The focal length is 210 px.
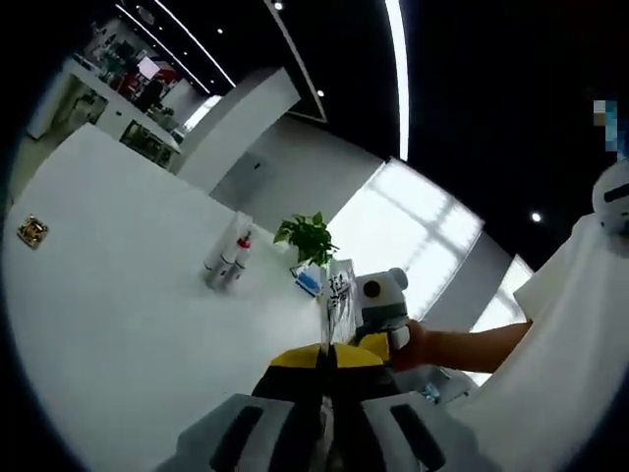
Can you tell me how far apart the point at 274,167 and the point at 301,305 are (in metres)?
3.03

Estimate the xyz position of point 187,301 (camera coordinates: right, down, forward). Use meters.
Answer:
(-0.261, 0.099, 0.324)

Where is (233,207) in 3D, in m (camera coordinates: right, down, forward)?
(-1.556, -0.708, 3.259)

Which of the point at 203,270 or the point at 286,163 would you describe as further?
the point at 286,163

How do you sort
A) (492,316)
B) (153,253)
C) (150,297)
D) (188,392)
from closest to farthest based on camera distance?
(188,392) → (150,297) → (153,253) → (492,316)

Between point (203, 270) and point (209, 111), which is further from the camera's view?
point (209, 111)

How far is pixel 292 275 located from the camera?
1.13m

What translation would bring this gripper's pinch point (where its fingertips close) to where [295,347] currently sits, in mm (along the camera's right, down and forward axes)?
(-73, 202, 365)

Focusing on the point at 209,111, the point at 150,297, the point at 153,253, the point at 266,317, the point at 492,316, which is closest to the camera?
the point at 150,297

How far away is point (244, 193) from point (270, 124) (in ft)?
4.09

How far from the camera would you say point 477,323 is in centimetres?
205.7

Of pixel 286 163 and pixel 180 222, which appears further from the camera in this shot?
pixel 286 163

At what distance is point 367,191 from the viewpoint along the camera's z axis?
113.24 inches

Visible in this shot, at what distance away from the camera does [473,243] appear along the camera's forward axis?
2.32m

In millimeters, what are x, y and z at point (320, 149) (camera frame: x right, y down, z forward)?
(-62, -1648, 3169)

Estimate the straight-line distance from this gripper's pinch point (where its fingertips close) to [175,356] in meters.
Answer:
0.24

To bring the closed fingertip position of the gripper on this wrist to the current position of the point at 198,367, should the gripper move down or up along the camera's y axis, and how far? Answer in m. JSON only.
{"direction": "down", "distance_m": 0.119}

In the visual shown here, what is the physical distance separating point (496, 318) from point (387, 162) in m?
2.80

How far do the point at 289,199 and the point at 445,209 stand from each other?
2307 millimetres

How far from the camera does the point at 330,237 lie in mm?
1325

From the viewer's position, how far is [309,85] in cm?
235.3

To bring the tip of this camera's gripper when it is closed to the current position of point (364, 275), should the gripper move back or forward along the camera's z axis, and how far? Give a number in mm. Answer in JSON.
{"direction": "forward", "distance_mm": 157}

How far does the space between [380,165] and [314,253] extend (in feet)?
7.41

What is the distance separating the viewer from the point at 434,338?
0.29 metres

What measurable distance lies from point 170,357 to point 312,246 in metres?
1.08

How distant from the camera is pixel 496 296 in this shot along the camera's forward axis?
2.05 meters

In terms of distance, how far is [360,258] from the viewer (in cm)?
268.5
